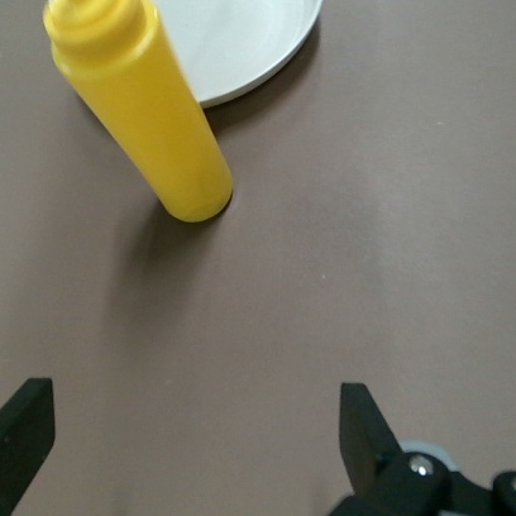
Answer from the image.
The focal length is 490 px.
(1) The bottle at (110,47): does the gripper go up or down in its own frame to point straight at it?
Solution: up
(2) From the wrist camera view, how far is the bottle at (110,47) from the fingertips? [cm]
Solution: 12.8 centimetres
